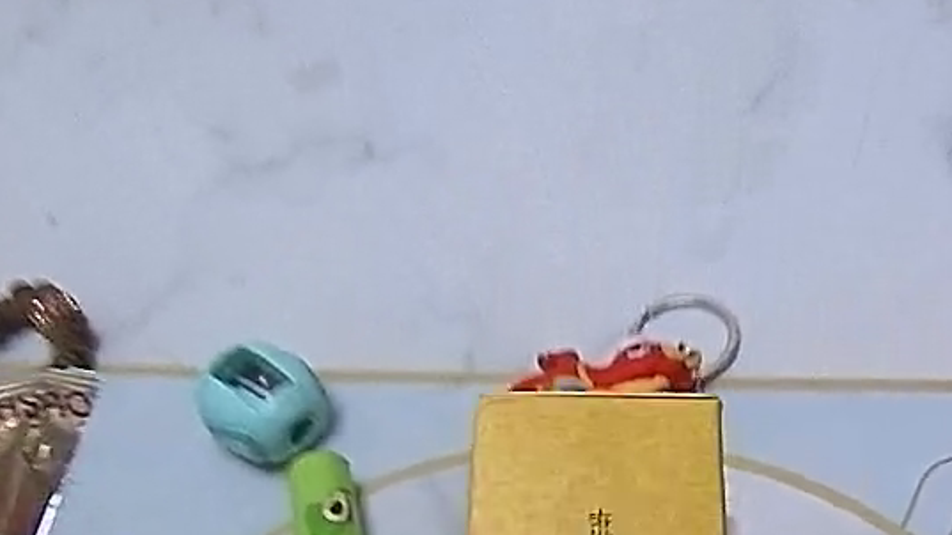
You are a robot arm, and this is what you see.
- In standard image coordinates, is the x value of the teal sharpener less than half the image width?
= yes
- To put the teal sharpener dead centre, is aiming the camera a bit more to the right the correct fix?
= no
